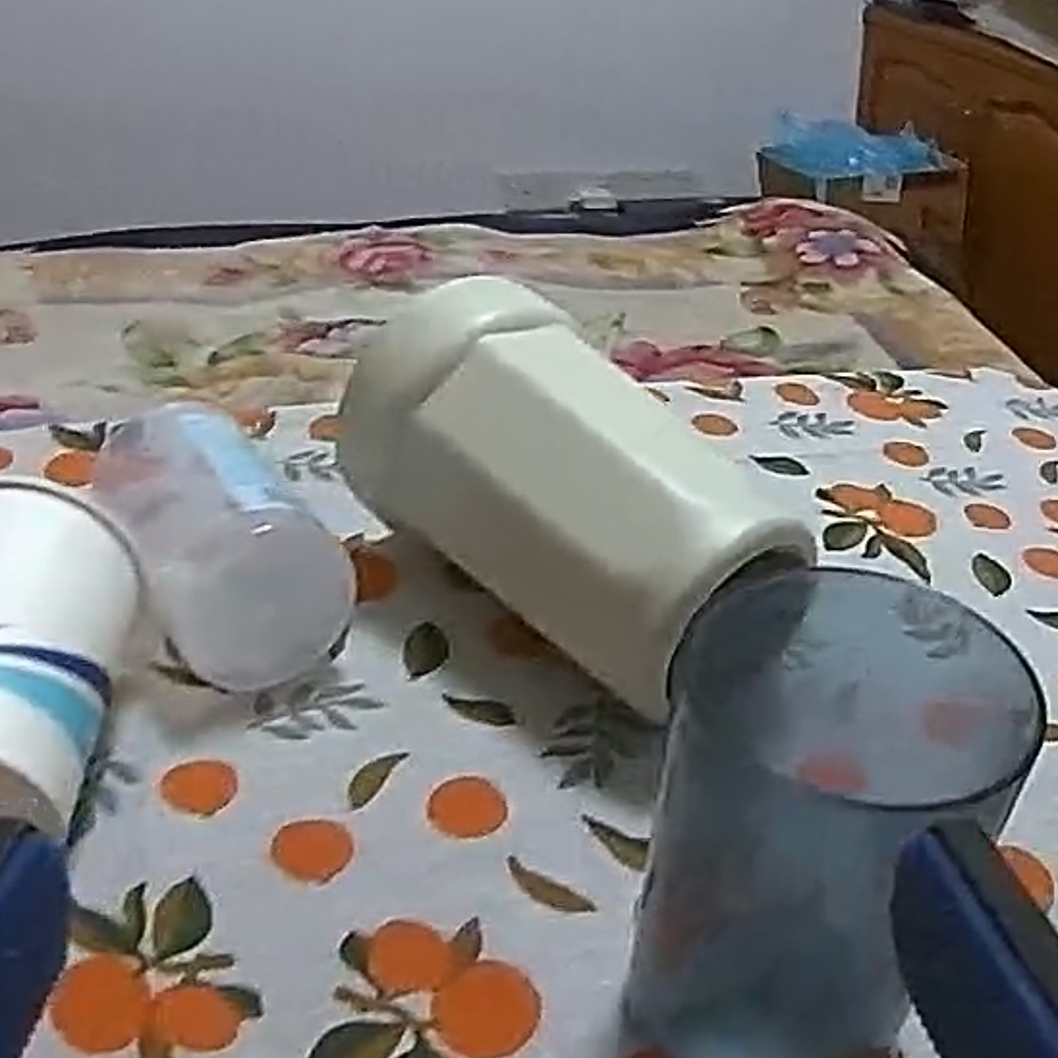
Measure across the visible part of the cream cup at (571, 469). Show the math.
True size ≈ 7.3 cm
Opposite edges: (481, 589), (637, 383)
Apparent size = sqrt((637 - 481)^2 + (589 - 383)^2) = 258 px
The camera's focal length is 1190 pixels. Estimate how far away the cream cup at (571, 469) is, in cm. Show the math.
Depth = focal length * true size / apparent size = 1190 * 7.3 / 258 = 33.7 cm
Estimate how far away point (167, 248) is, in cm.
143.7
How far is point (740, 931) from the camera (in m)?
0.20
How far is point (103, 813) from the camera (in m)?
0.29
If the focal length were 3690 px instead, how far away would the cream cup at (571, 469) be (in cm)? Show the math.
Depth = focal length * true size / apparent size = 3690 * 7.3 / 258 = 104.4 cm
